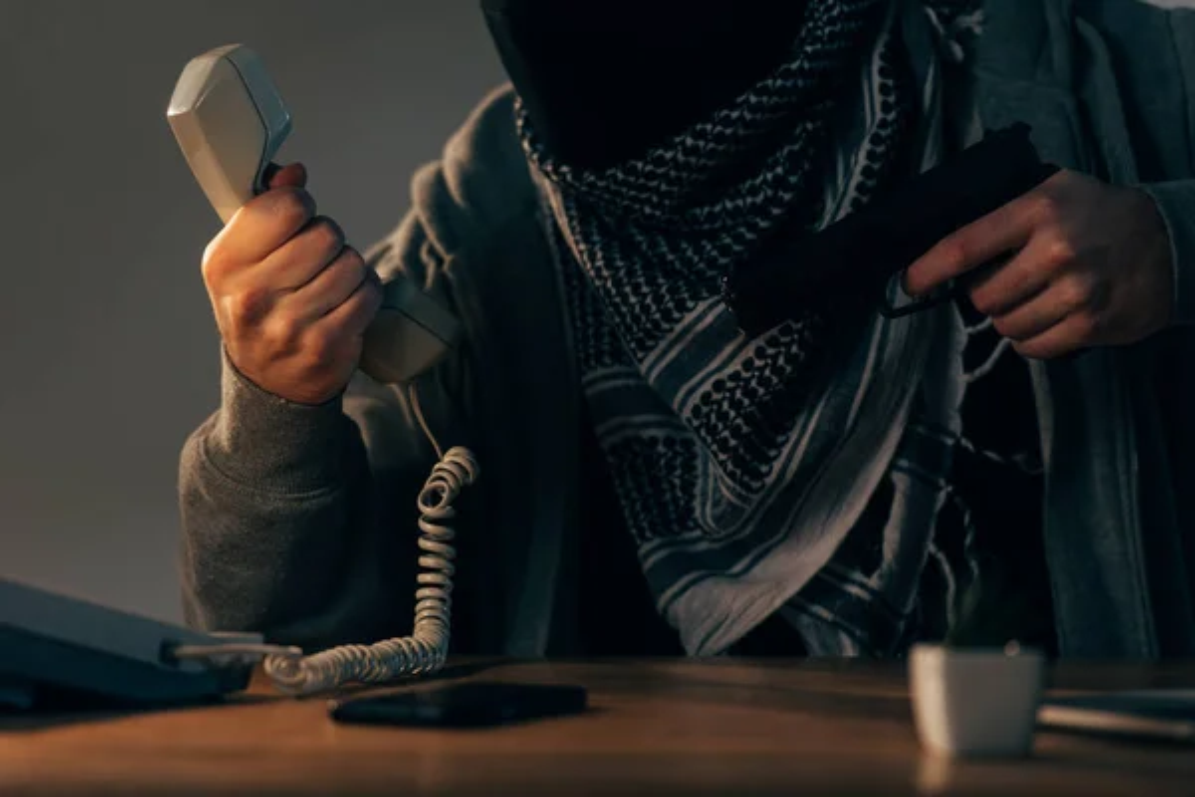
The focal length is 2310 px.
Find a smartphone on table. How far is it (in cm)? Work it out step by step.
Position in the image: (463, 706)
Endpoints: (329, 712), (586, 698)
Size in the image = sqrt((586 - 329)^2 + (712 - 698)^2) = 257 px
Physical size: about 12.9 cm
Depth = focal length * physical size / size in the image = 2310 * 12.9 / 257 = 115.9 cm
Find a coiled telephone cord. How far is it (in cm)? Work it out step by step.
Position in the image: (427, 600)
Endpoints: (303, 692), (478, 469)
Size in the image = sqrt((478 - 303)^2 + (692 - 469)^2) = 283 px
Physical size: about 18.0 cm
Depth = focal length * physical size / size in the image = 2310 * 18.0 / 283 = 146.9 cm
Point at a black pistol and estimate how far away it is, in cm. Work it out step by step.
Position in the image: (887, 236)
Endpoints: (735, 315), (1034, 152)
Size in the image = sqrt((1034 - 735)^2 + (315 - 152)^2) = 341 px
Physical size: about 22.7 cm
Depth = focal length * physical size / size in the image = 2310 * 22.7 / 341 = 153.8 cm
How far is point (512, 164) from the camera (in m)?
1.988
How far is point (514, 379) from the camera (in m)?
1.888
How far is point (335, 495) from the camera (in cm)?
165.6
